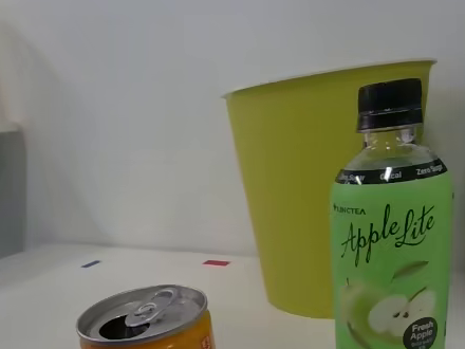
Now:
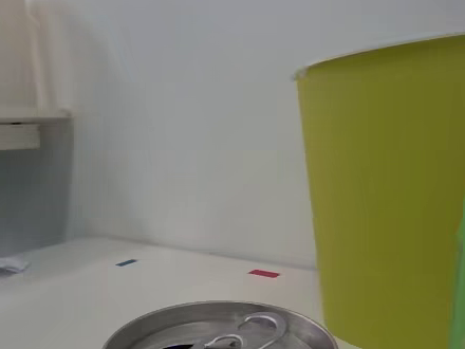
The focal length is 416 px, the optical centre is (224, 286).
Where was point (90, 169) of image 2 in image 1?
[45, 179]
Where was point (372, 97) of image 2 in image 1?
[282, 117]
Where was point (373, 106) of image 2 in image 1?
[283, 123]
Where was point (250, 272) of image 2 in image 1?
[205, 262]
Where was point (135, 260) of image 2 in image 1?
[99, 261]
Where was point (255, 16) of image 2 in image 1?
[188, 37]
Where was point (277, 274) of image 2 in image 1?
[227, 262]
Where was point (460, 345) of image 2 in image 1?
[337, 294]
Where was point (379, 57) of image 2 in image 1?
[284, 87]
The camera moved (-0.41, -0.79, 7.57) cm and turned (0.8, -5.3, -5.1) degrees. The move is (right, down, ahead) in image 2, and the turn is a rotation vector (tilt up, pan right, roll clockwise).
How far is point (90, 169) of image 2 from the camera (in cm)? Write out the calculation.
Same point in image 1: (45, 179)
Lens distortion: small
With the camera's turn undone = (45, 179) rotated by (-0.8, 5.3, 5.1) degrees = (99, 175)
Disparity in x = 99 − 90 = 9 px, too small to triangulate
Depth ≈ 85.8 cm
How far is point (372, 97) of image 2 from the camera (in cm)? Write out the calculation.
Same point in image 1: (282, 117)
Lens distortion: small
With the camera's turn undone = (282, 117) rotated by (-0.8, 5.3, 5.1) degrees = (336, 128)
Disparity in x = 336 − 372 = -36 px
Pixels from centre = 336 − 224 = 112 px
Depth = (focal length × move right − pixels from centre × move ahead) ÷ disparity = (416 × (-0.41) − 112 × 7.57) ÷ (-36) = (-170.56 − 847.84) ÷ (-36) = -1018.4 ÷ (-36) = 28.3 cm
